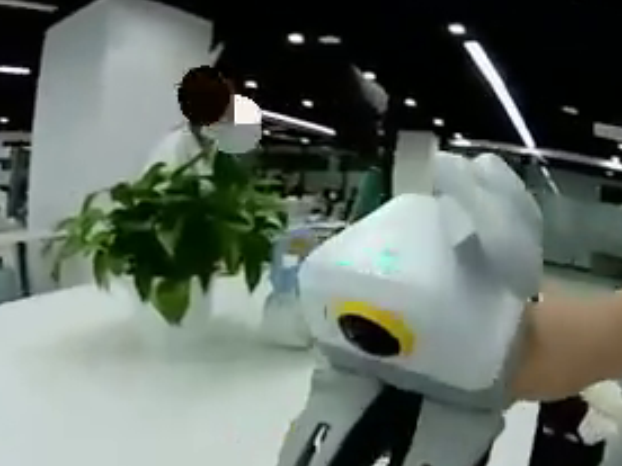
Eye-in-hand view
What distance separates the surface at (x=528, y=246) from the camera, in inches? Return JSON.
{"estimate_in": 5.3}
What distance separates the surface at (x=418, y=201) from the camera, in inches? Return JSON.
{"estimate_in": 6.2}
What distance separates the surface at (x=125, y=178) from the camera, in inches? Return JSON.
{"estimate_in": 117.0}
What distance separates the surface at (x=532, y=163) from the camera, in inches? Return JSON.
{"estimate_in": 196.9}
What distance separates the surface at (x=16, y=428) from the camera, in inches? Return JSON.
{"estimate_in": 17.6}
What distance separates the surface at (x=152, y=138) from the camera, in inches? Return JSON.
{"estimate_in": 122.5}
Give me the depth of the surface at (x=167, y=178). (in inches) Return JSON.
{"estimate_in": 29.3}
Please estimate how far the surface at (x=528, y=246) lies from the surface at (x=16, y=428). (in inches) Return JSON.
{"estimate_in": 22.1}
